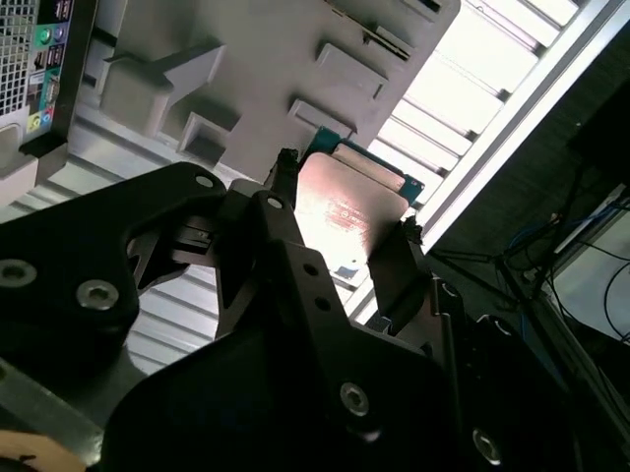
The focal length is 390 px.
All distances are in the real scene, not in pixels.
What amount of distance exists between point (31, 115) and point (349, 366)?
1.121 ft

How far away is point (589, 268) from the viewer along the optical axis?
124.9cm

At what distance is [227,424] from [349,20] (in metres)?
0.283

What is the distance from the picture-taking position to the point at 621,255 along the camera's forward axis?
1.215 meters

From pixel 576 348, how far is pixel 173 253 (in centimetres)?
124.5

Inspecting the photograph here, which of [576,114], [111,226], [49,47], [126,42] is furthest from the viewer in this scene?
[576,114]

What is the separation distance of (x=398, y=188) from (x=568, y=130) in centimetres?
129.7

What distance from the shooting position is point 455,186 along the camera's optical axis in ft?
1.199

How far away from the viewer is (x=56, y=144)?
0.329 metres

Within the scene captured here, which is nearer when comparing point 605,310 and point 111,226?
point 111,226

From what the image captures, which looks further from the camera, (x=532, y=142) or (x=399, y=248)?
(x=532, y=142)

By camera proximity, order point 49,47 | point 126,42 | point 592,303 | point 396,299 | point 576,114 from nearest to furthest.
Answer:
1. point 396,299
2. point 49,47
3. point 126,42
4. point 576,114
5. point 592,303

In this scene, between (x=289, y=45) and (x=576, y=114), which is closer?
(x=289, y=45)

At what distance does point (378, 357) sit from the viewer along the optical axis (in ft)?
0.262

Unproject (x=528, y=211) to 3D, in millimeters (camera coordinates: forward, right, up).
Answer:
(1310, 726, 76)

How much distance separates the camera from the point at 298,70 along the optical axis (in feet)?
1.020

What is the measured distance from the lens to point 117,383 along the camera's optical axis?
6.2cm

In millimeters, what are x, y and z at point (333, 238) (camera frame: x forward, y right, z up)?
(152, 8, -2)

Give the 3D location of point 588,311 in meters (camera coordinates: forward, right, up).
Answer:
(1.354, 0.964, -0.270)

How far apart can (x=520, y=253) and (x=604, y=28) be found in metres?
1.135

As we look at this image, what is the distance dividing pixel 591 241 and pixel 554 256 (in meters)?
0.176

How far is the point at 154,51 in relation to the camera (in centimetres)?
30.8

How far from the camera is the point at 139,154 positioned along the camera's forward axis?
363 mm
